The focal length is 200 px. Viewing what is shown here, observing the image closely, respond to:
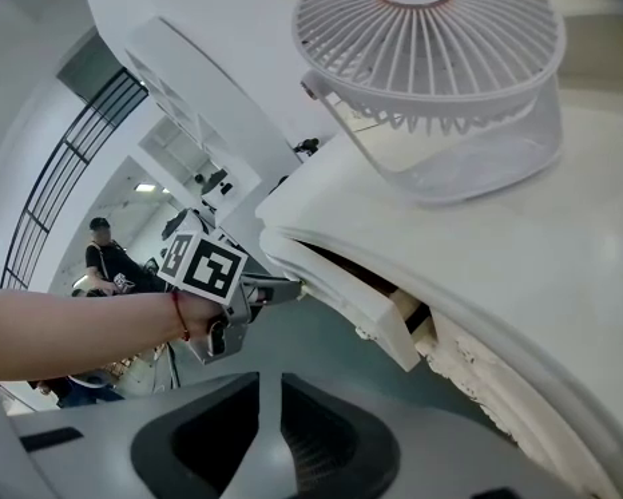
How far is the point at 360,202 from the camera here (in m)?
0.223

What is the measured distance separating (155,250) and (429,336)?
4.419m

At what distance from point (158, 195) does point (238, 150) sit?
3.390 metres

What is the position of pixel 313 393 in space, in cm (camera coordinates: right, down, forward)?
(0.3, 6.0, 7.3)

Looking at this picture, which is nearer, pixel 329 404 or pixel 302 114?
pixel 329 404

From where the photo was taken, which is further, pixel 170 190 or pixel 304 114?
pixel 170 190

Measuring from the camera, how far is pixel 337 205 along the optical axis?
0.255 m

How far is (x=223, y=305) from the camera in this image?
8.09 inches

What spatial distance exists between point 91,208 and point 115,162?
89.0 cm

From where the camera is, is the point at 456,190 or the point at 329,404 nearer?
the point at 329,404

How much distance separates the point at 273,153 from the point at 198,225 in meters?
1.847

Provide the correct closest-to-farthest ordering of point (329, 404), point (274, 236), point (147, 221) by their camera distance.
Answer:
point (329, 404) < point (274, 236) < point (147, 221)

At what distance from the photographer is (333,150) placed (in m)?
0.481

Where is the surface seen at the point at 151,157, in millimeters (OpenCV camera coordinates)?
(-2456, -1589, 2544)

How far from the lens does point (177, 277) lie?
0.576 feet

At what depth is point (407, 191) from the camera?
5.84 inches

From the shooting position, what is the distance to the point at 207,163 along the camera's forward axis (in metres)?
3.391

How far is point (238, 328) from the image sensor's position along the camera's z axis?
23.5cm

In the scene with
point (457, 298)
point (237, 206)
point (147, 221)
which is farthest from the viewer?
point (147, 221)

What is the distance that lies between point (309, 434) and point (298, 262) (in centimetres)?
20.5

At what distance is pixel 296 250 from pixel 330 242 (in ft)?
0.276

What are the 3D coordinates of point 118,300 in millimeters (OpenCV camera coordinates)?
(-205, 48, 152)

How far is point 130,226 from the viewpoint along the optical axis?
10.045 ft
